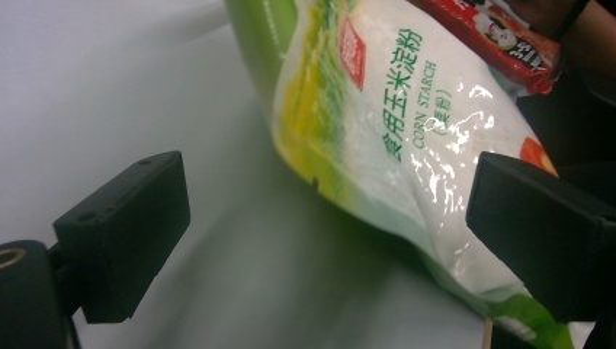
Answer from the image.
- the surface at (253, 119) → the surface at (161, 141) length: 5 centimetres.
- camera-to-surface at (253, 119) distance: 16 centimetres.
- distance from camera to the surface at (266, 285): 12 centimetres.
- extra depth of the surface at (211, 19) over the surface at (180, 269): 8 centimetres.
- the surface at (551, 223) depth estimate: 7 centimetres.
- camera-to-surface at (161, 141) distance: 13 centimetres.
- estimated depth of the surface at (262, 202): 13 centimetres.
